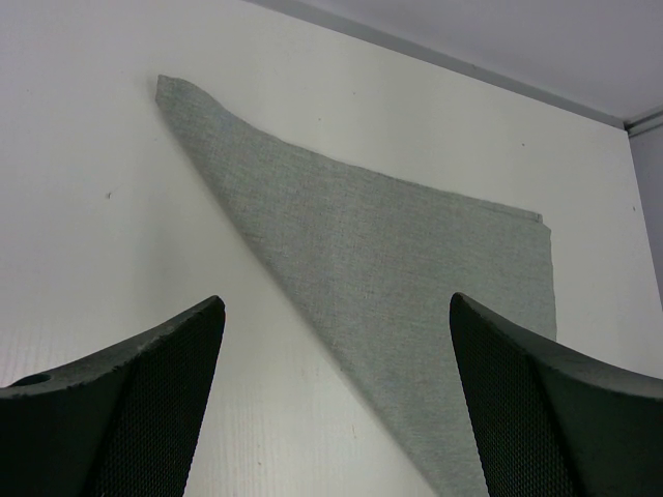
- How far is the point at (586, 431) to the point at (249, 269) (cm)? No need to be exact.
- About 29 centimeters
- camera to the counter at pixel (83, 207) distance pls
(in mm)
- About 287 millimeters
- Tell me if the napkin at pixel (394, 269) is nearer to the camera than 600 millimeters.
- Yep
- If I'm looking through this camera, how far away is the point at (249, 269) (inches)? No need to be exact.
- About 13 inches
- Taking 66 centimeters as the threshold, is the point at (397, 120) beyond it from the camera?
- Nope
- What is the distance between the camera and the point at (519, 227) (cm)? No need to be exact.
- About 51 centimeters
